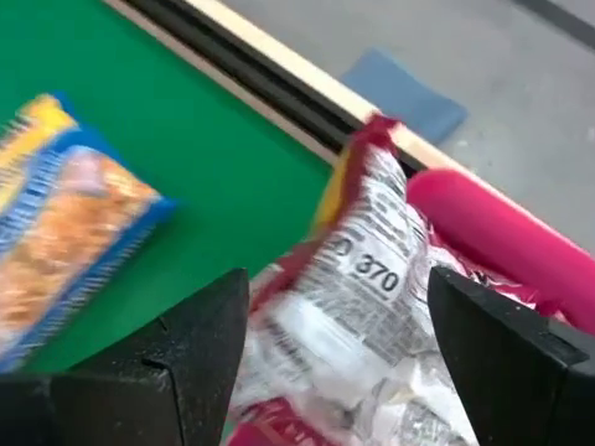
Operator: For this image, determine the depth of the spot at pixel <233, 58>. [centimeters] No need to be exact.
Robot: about 26 cm
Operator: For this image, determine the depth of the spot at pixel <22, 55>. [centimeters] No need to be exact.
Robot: about 28 cm
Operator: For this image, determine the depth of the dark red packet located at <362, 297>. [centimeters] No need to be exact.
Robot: about 11 cm
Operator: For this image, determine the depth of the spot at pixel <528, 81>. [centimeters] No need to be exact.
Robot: about 117 cm
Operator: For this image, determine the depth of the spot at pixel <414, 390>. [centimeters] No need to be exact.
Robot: about 12 cm
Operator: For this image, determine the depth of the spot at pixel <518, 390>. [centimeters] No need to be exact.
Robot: about 7 cm
